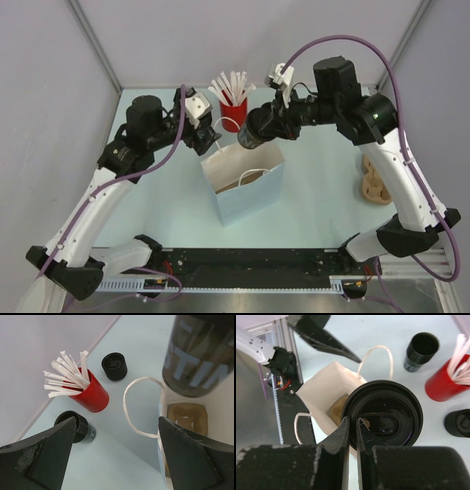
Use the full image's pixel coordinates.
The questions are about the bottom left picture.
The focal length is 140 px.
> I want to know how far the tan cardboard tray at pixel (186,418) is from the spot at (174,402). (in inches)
My estimate is 2.4 inches.
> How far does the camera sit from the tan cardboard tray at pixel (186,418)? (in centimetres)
Approximately 44.4 centimetres.
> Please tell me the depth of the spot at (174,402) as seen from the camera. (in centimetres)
Looks like 44.8 centimetres.
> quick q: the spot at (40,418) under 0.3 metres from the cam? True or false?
false
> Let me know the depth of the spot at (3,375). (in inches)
Close to 18.7 inches.
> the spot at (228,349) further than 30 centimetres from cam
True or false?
false
